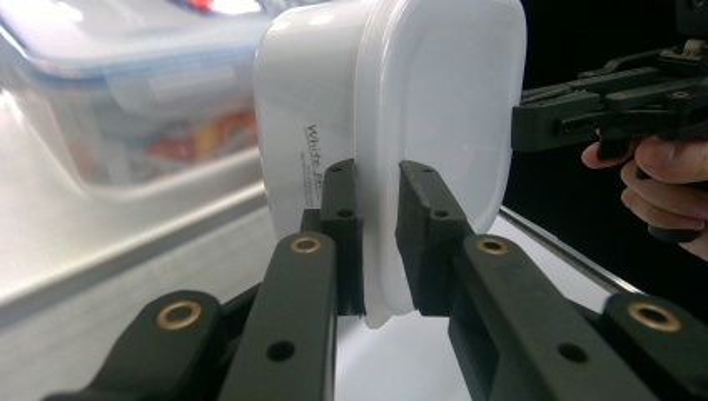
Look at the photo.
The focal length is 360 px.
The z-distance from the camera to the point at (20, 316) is 0.294 meters.
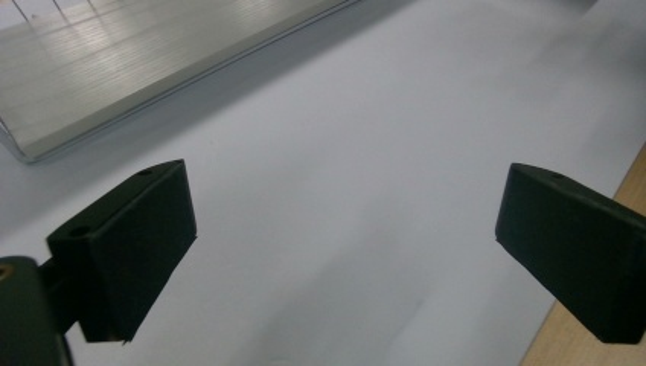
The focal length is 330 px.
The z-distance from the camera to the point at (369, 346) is 0.142 meters.
